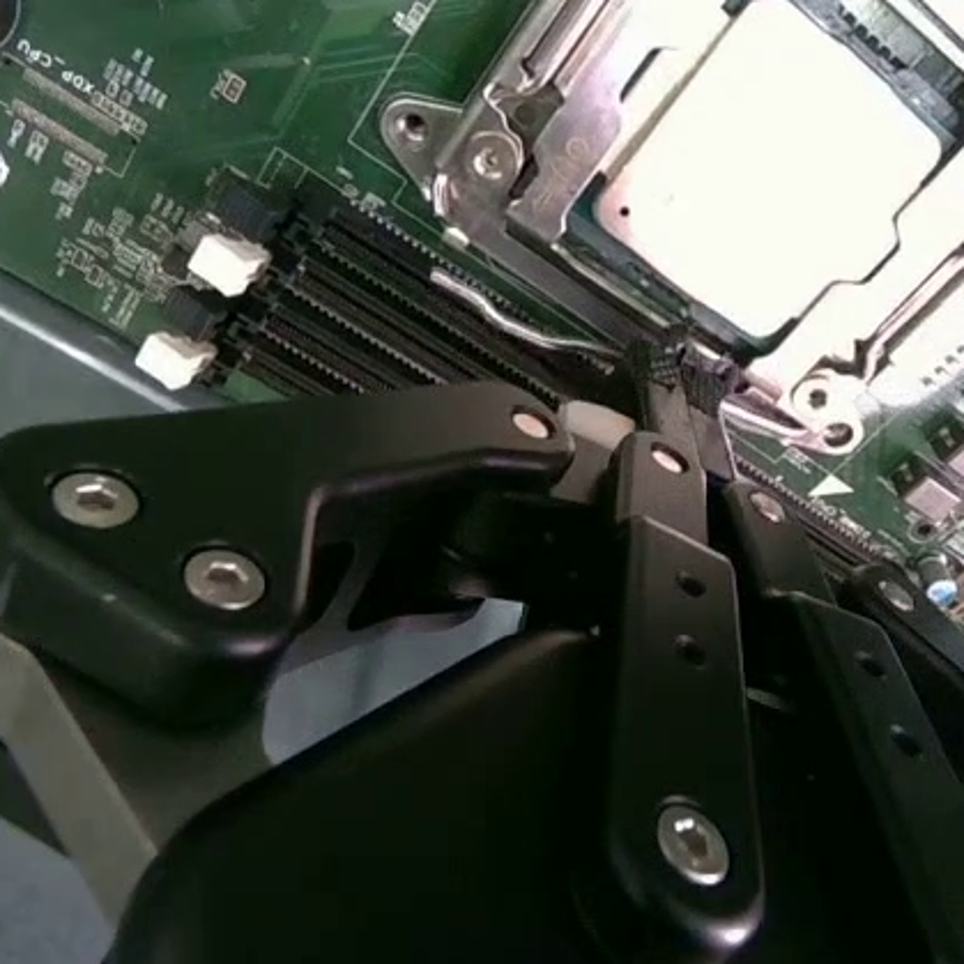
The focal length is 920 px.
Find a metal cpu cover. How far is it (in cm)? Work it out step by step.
Location: (746, 199)
Endpoints: (688, 292), (867, 64)
Apparent size = sqrt((867 - 688)^2 + (292 - 64)^2) = 290 px
Real size: about 4.2 cm
Distance = focal length * real size / apparent size = 920 * 4.2 / 290 = 13.3 cm
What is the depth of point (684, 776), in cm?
7.0
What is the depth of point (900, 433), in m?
0.174
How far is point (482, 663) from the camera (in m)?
0.084
